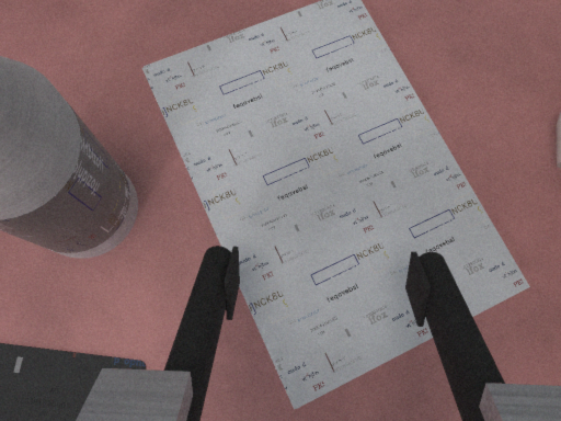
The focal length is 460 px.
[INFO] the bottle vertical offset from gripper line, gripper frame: Up 4.5 cm
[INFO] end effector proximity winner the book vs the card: The book
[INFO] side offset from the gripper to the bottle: Left 8.0 cm
